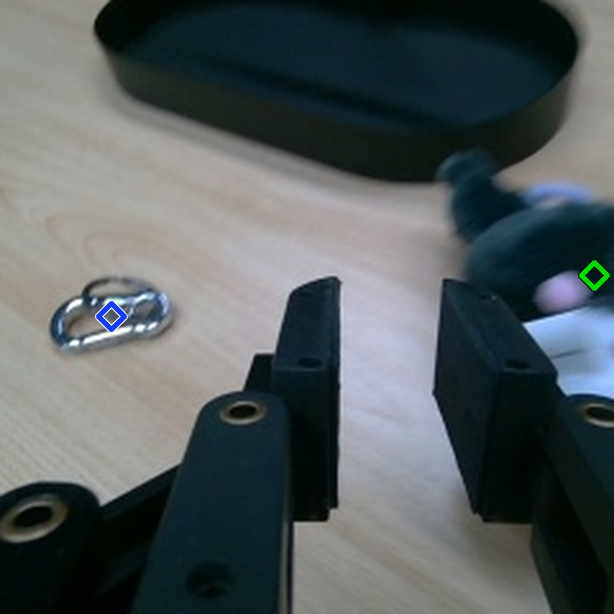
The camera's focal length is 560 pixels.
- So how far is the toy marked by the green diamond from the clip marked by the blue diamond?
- 0.175 metres
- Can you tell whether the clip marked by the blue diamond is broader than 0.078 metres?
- no
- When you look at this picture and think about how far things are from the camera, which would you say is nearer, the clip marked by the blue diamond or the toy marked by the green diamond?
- the toy
